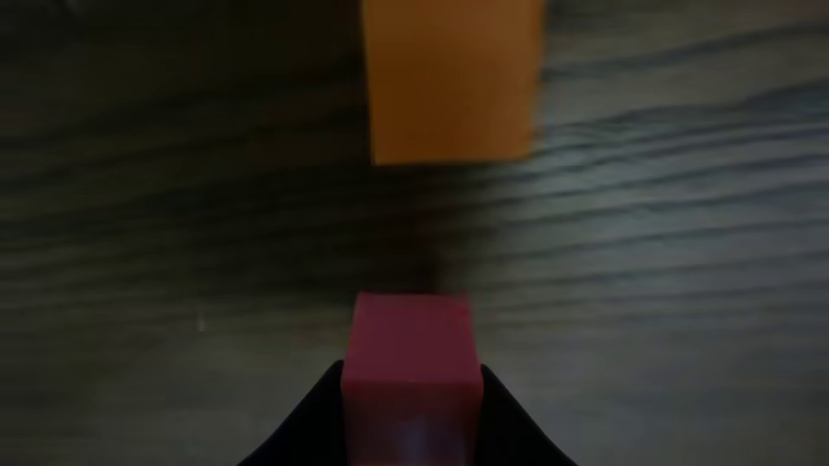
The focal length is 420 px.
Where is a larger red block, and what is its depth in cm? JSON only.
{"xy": [412, 382], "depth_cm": 7.5}
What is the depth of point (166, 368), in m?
0.13
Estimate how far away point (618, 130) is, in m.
0.09
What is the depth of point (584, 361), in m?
0.13
